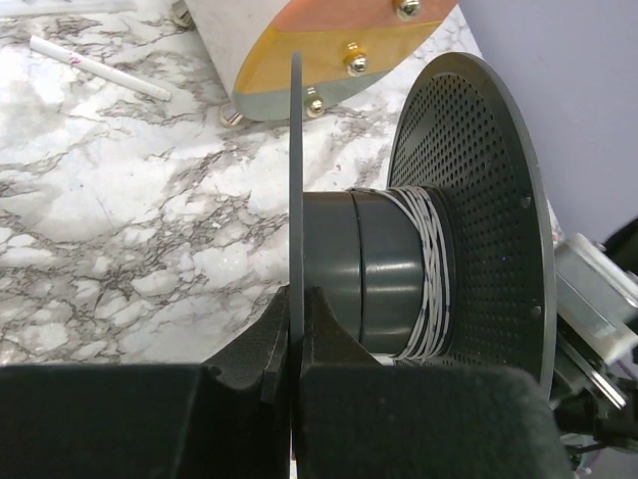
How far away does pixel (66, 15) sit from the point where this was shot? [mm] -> Approximately 390 mm.
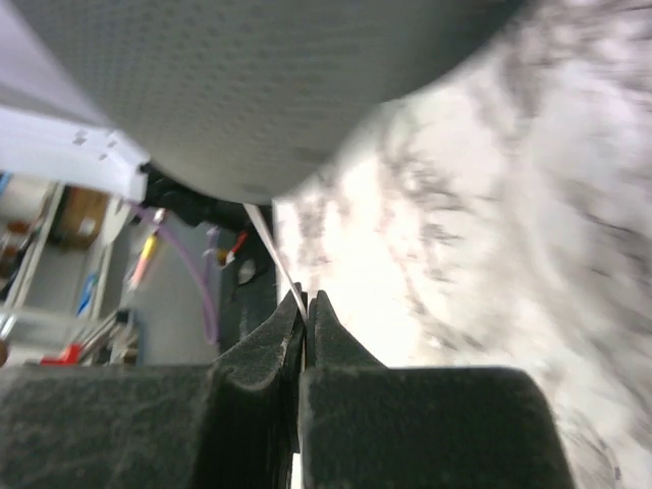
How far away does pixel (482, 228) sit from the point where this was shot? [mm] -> Approximately 279 mm.
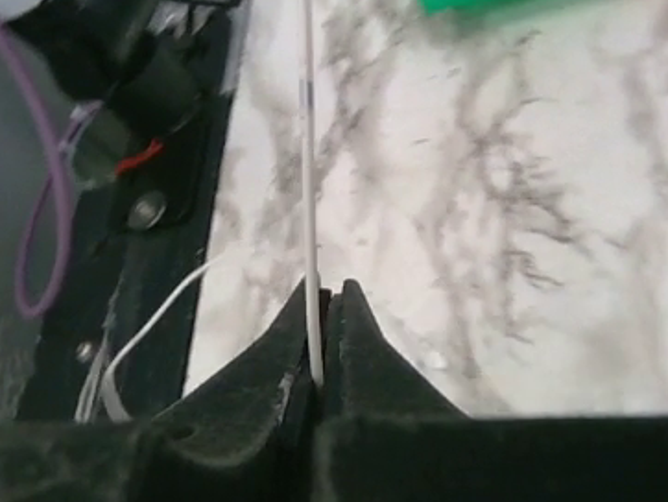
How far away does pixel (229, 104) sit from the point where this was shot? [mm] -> Approximately 531 mm.
